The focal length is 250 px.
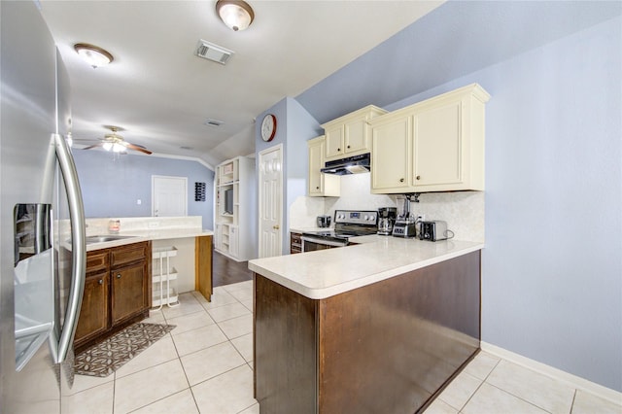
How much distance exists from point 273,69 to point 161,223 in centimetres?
246

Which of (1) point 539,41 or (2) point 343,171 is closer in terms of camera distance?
(1) point 539,41

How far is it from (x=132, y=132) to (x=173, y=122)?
1.35 m

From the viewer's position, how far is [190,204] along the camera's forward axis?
7.70m

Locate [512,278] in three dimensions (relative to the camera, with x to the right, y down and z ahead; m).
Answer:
(1.62, 0.57, 2.05)

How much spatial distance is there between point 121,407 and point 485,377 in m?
2.42

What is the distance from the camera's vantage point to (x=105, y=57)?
102 inches

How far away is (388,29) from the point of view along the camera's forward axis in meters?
2.18

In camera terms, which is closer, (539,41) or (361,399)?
(361,399)

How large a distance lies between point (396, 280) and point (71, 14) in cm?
312

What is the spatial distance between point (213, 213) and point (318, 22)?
6.95 m

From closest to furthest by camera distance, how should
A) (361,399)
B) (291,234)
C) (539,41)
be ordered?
(361,399), (539,41), (291,234)

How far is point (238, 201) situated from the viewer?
5.66m

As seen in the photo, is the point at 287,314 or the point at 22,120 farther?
the point at 287,314

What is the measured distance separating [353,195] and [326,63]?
1.61 metres

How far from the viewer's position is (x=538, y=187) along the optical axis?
1.92m

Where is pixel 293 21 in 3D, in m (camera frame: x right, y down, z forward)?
(-0.15, -1.54, 2.12)

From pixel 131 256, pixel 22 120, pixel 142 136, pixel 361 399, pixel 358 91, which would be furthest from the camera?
pixel 142 136

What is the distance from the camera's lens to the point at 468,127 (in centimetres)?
201

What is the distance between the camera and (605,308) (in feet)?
5.45

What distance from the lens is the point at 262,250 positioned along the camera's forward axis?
4090 millimetres

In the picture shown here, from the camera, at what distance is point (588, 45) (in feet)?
5.59

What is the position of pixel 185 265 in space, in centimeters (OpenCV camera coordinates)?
(-171, 80, 347)
